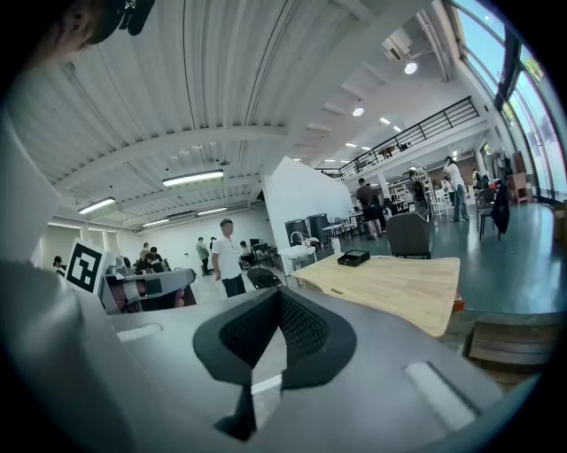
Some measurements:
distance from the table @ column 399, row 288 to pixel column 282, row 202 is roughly 360 centimetres
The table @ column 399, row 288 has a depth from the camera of 62 centimetres.
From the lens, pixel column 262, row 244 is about 446 centimetres away.
